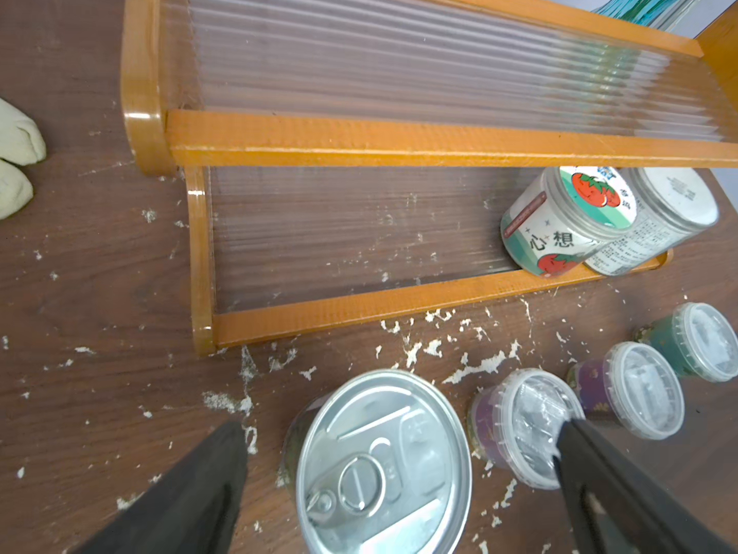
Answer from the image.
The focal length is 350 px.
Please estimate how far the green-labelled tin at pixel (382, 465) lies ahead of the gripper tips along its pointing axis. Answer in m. Around 0.026 metres.
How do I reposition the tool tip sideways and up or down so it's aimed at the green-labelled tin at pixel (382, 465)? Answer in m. Left: 0.007 metres, down: 0.054 metres.
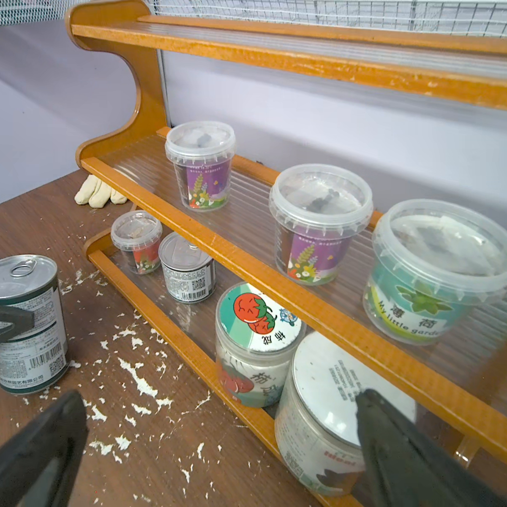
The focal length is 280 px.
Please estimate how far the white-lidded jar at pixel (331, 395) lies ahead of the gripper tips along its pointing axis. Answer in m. Around 0.071 metres.
